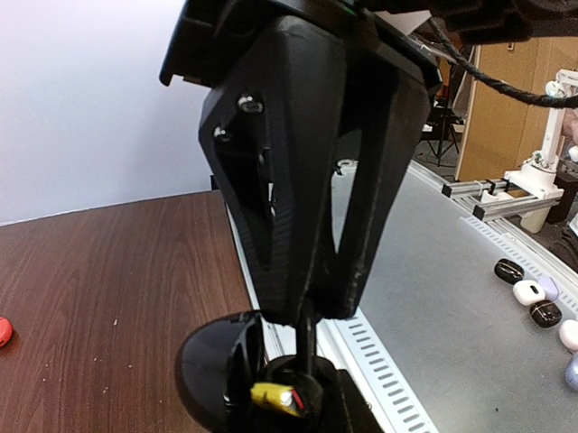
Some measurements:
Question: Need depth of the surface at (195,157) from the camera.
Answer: Approx. 685 millimeters

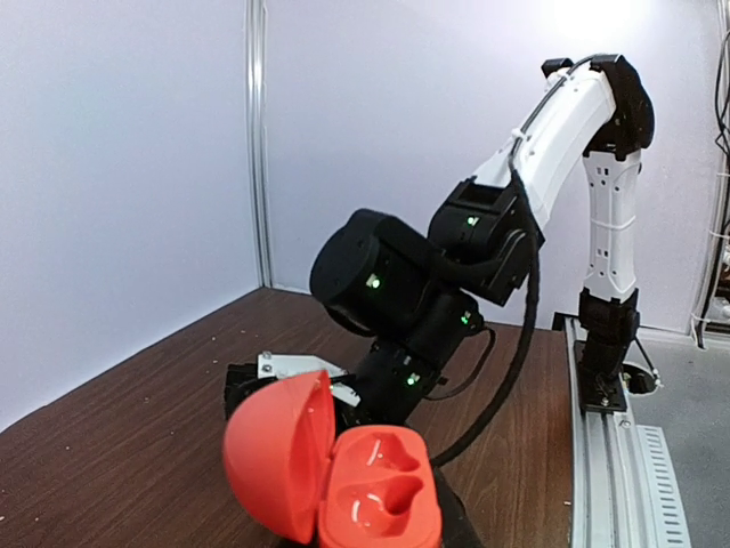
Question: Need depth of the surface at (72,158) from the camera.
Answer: Approx. 465 millimeters

